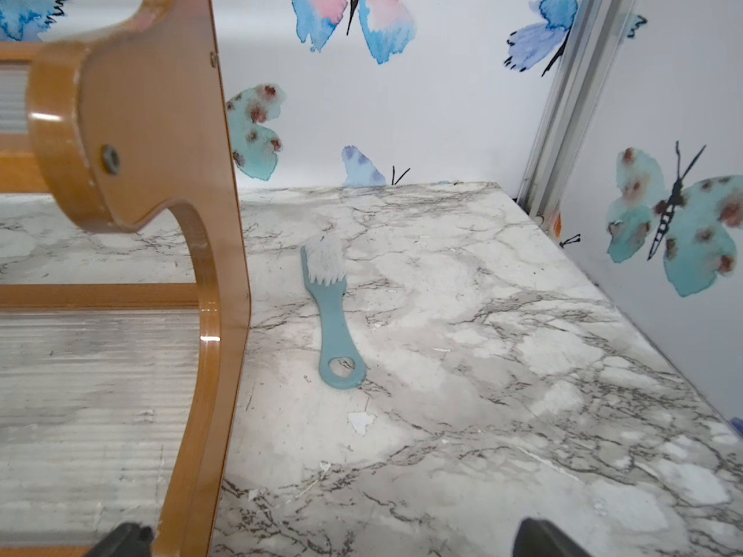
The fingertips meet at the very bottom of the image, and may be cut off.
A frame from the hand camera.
How far does the teal utensil at pixel 322,254 sit from the gripper fingertips in cm? Use a full sentence.
The gap between the jaw tips and the teal utensil at pixel 322,254 is about 26.4 cm.
